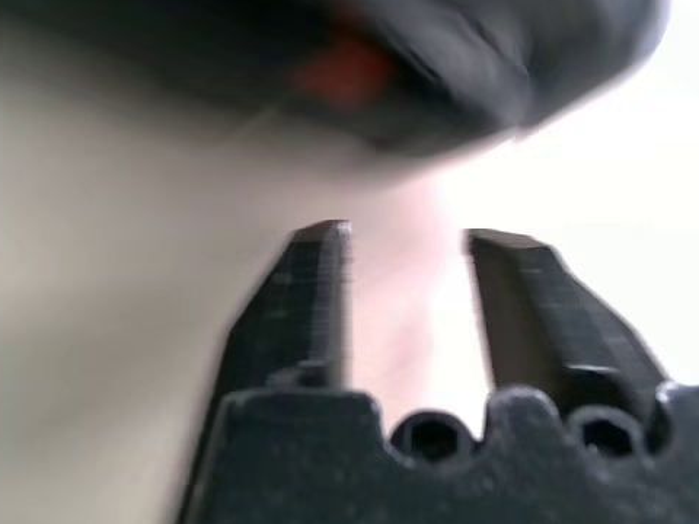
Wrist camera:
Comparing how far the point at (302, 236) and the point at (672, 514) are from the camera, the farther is the point at (302, 236).
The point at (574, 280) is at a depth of 0.08 metres.
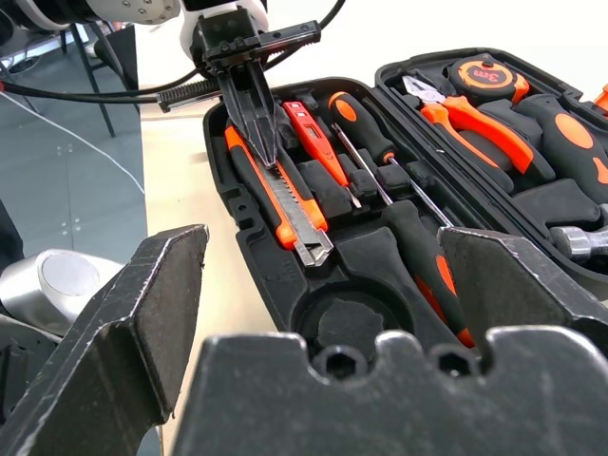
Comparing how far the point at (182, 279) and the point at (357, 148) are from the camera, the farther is the point at (357, 148).
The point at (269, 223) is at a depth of 0.23 metres.
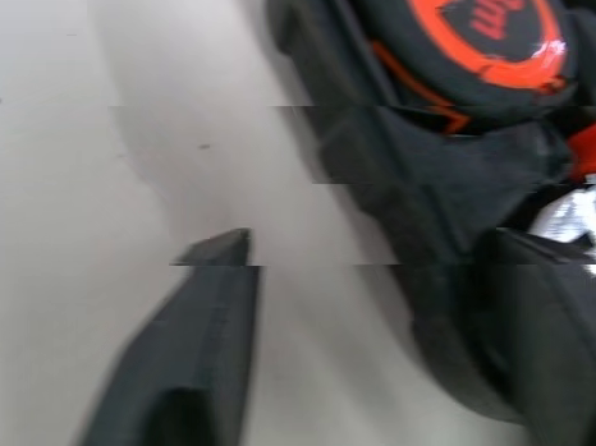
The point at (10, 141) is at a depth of 0.10 metres.
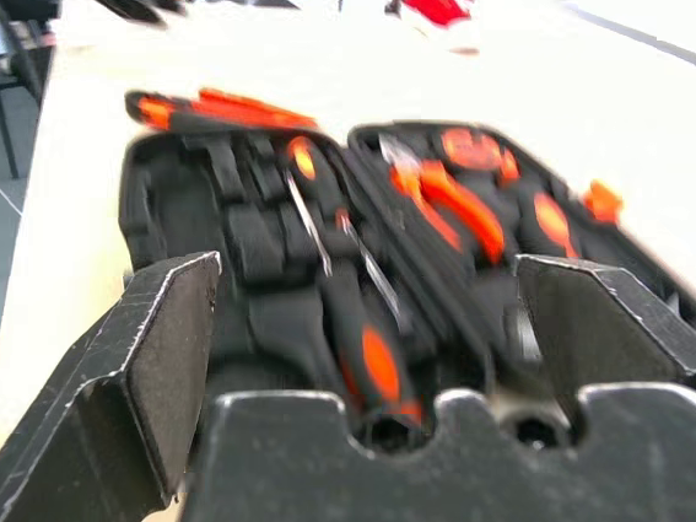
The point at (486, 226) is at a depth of 0.30 metres.
